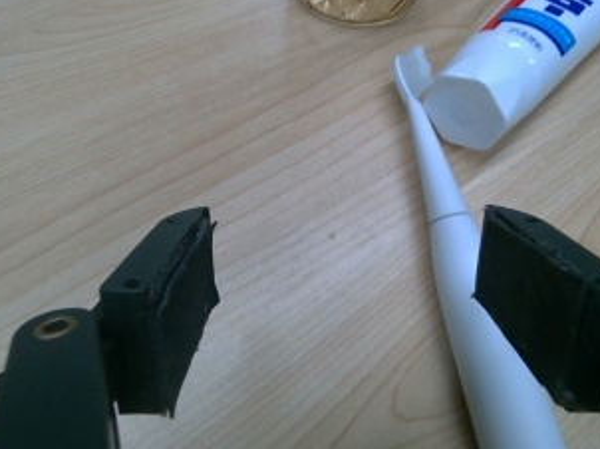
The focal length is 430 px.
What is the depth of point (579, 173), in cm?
19.0
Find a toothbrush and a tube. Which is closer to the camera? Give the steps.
Toothbrush: pixel (511, 408), depth ~ 13.3 cm
Tube: pixel (563, 10), depth ~ 18.4 cm
Depths: 13.3 < 18.4
Closer to the camera: toothbrush
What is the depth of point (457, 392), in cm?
15.3
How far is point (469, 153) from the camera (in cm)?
19.2
